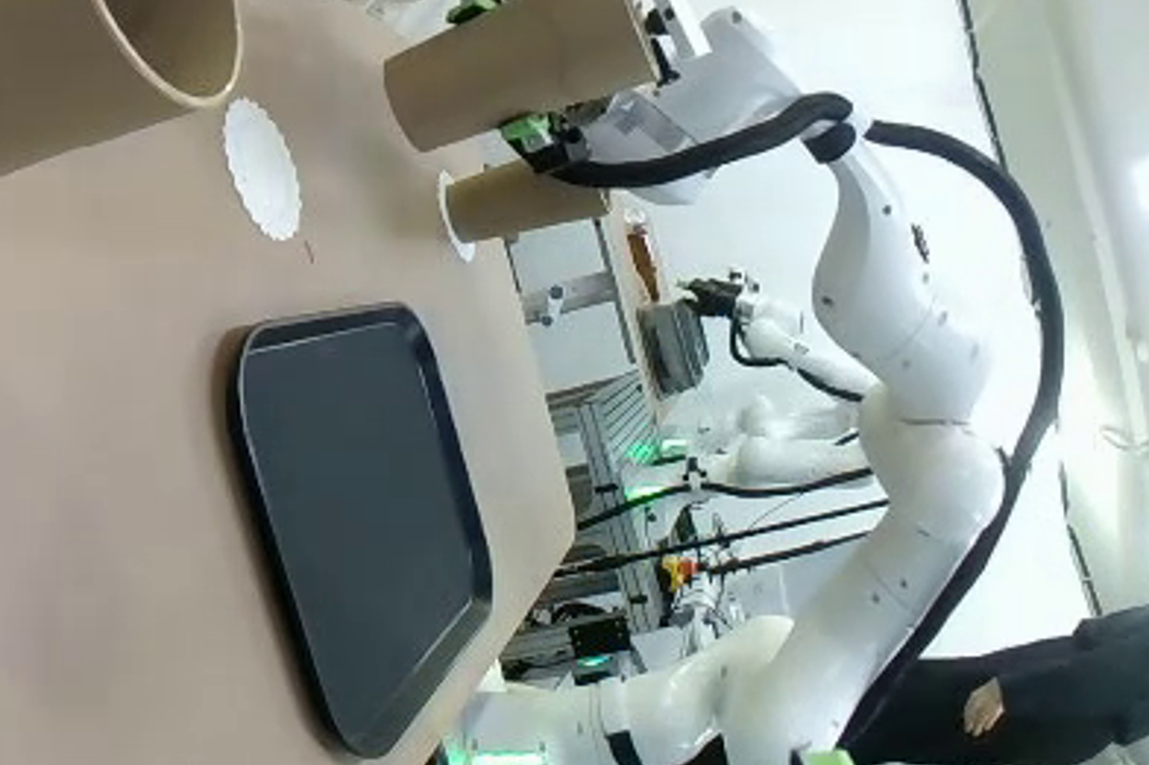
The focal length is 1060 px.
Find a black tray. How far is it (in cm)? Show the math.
Position in the image: (344, 432)
Edges: (311, 317), (421, 703)
Size in the image = sqrt((421 - 311)**2 + (703 - 317)**2) = 401 px
Physical size ~ 26.2 cm
Distance from the camera = focal length * physical size / size in the image = 1060 * 26.2 / 401 = 69.3 cm
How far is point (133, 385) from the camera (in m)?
0.47
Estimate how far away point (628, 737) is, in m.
1.07
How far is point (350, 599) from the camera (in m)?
0.64
